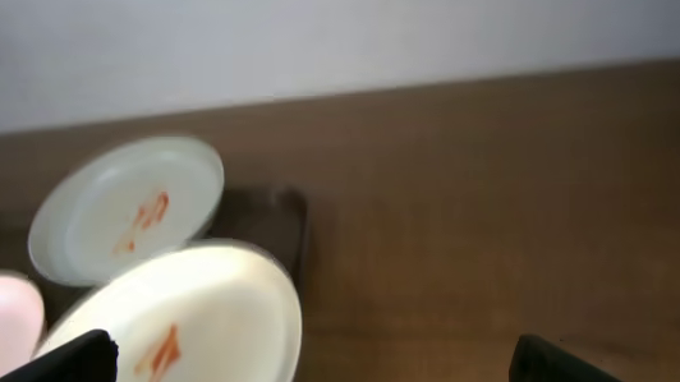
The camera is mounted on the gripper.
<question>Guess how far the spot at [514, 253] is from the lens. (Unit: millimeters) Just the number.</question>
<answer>311</answer>
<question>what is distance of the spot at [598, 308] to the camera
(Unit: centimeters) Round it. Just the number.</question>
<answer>27</answer>
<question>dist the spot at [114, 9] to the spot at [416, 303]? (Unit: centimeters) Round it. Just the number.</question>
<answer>55</answer>
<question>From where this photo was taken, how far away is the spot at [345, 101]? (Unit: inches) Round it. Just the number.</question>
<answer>23</answer>
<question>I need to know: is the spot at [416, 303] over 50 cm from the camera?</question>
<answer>no</answer>
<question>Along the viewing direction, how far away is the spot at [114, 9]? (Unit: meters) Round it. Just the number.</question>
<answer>0.55</answer>
